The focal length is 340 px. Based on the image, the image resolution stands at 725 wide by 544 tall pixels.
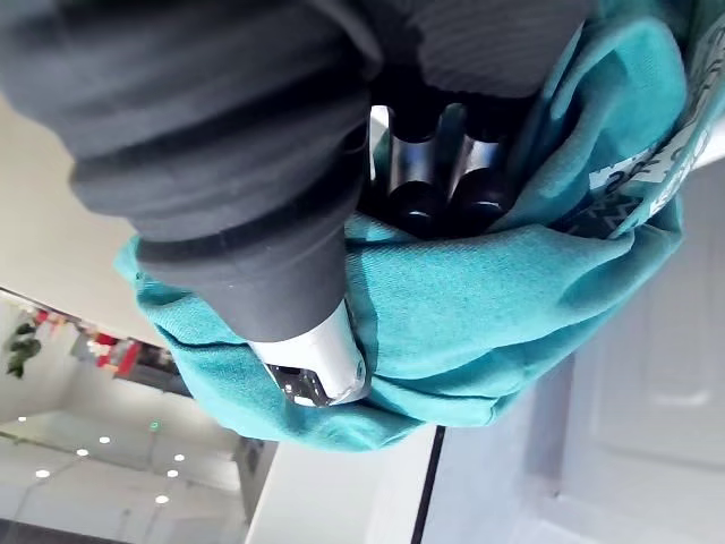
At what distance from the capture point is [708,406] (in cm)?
24.1

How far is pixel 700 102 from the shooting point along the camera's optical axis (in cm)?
6.7

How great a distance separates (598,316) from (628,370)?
0.945 ft

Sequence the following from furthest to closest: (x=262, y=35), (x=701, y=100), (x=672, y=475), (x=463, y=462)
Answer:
(x=463, y=462) → (x=672, y=475) → (x=701, y=100) → (x=262, y=35)

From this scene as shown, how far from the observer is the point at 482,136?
73mm

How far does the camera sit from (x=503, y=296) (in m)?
0.08

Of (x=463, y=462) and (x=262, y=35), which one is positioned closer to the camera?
(x=262, y=35)

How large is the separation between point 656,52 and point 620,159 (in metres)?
0.02

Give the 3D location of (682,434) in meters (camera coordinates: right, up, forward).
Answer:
(0.244, -0.112, 0.250)

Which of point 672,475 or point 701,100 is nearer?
point 701,100

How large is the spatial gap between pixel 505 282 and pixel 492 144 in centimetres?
3.0

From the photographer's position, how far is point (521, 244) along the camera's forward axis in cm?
7.0

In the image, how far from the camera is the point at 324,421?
112 millimetres

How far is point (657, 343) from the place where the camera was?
0.938 feet

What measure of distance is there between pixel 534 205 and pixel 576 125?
1.8 centimetres

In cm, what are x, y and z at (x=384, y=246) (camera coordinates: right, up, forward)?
(0.7, 0.9, 7.7)

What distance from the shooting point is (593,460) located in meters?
0.30

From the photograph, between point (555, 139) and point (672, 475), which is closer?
point (555, 139)

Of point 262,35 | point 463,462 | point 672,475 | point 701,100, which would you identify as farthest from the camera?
point 463,462

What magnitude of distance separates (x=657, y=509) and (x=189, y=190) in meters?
0.37

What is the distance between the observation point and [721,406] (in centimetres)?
23.4

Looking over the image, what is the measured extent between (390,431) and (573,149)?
9.7 centimetres

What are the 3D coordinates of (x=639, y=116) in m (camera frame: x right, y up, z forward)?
(0.059, 0.035, 0.070)
